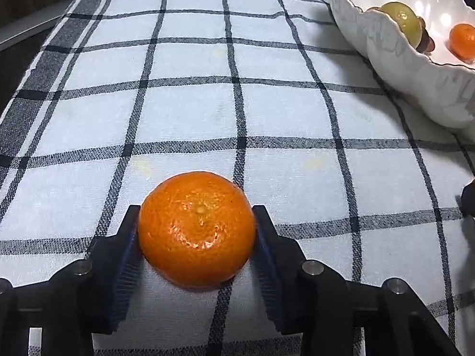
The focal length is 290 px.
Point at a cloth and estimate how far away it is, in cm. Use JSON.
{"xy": [224, 68], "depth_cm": 20.1}
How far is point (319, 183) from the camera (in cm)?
14.2
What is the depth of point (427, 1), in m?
0.254
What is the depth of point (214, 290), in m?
0.108
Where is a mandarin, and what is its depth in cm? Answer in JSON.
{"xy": [195, 221], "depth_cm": 9.3}
